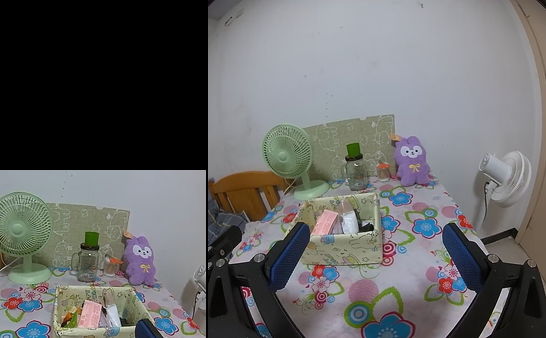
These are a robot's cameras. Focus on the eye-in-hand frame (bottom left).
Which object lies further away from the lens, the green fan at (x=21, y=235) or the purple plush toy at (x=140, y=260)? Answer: purple plush toy
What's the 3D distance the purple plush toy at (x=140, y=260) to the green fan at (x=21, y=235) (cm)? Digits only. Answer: 46.4
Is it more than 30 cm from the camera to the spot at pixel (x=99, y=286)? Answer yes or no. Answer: Yes
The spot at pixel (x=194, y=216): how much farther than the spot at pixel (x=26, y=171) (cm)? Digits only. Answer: 21.7
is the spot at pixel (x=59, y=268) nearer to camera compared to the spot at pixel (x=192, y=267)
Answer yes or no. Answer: Yes
